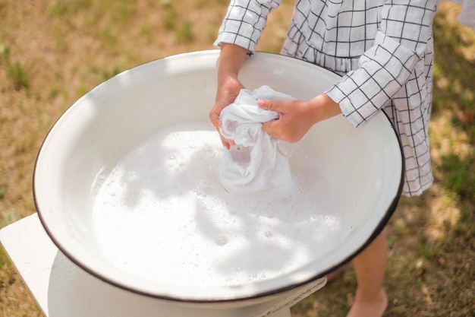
(1) How far away from the viewer does the white cloth at 253,147 sit, in metres?
Solution: 1.25 metres
(2) How far away from the viewer does the surface at 139,134 sit, in metres?
Solution: 1.37 metres
(3) How far away from the viewer does the surface at 144,85 sit, in metres?
Solution: 1.33 metres
(4) How far away from the viewer does the surface at 270,137 sit, in metres?
Solution: 1.24 metres
(5) How far away from the viewer does the surface at 300,29 sit, in metres?
Solution: 1.36 metres
(6) how far between the surface at 270,137 and the white cloth at 253,147
Use metres.
Solution: 0.03 metres
